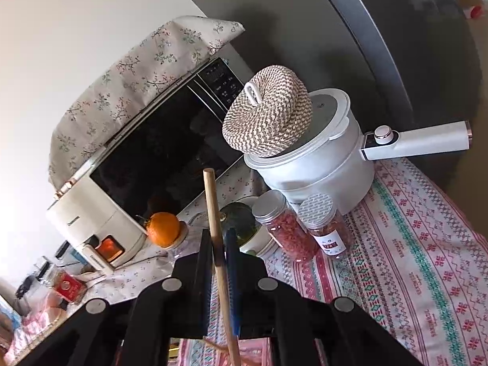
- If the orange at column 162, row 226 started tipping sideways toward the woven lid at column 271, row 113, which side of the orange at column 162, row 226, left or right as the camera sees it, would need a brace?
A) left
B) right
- B
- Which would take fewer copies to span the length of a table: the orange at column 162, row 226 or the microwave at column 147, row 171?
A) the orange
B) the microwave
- B
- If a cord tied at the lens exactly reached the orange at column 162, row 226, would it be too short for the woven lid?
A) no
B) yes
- A
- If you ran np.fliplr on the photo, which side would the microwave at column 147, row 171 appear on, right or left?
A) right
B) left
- A
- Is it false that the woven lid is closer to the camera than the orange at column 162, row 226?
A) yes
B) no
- B
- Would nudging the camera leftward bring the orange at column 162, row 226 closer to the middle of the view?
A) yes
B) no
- A
